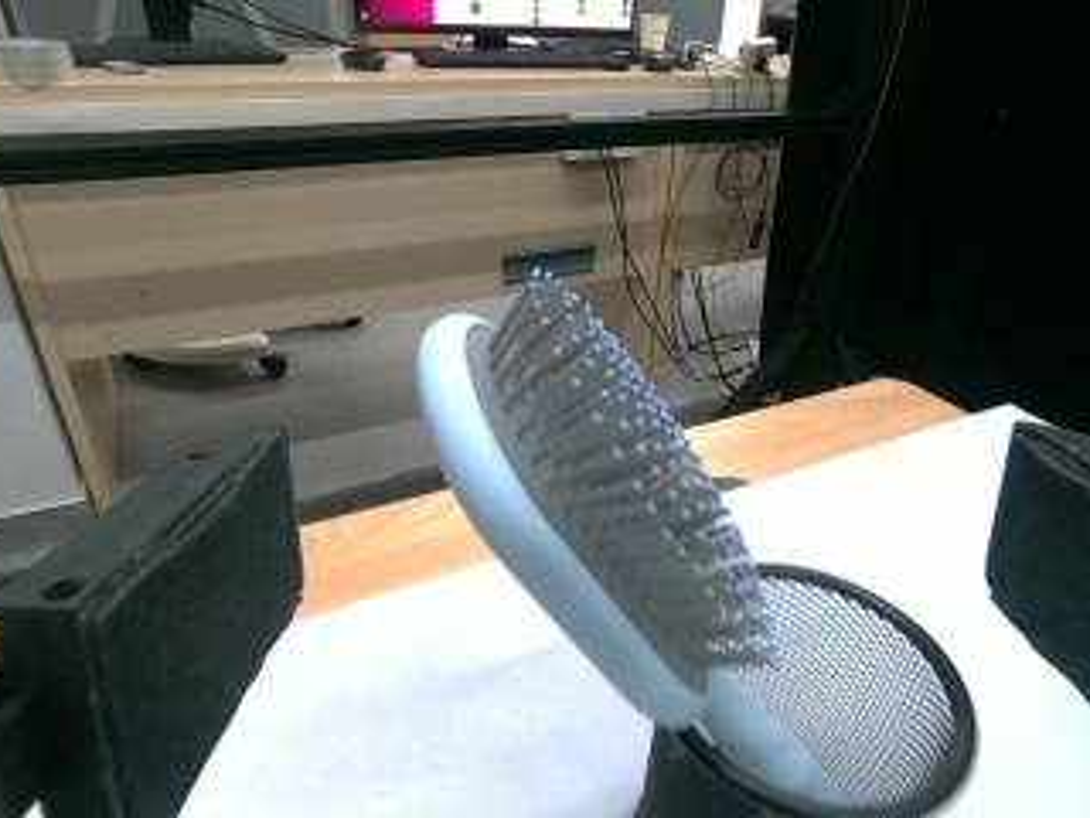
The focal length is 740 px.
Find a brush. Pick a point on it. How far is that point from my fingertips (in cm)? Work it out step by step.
Where the fingertips would meet: at (627, 458), depth ≈ 11.4 cm
Brush: at (580, 482), depth ≈ 14.7 cm
Ahead = object depth − fingertip depth = 14.7 − 11.4 = 3.3 cm
Right of the fingertips ≈ -0.6 cm
Down from the fingertips ≈ 0.7 cm
Total distance = √(ahead² + right² + down²) = √(3.3² + (-0.6)² + 0.7²) = 3.4 cm
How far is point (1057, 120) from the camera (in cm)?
117.7
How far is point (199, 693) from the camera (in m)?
0.071
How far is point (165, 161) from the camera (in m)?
0.859
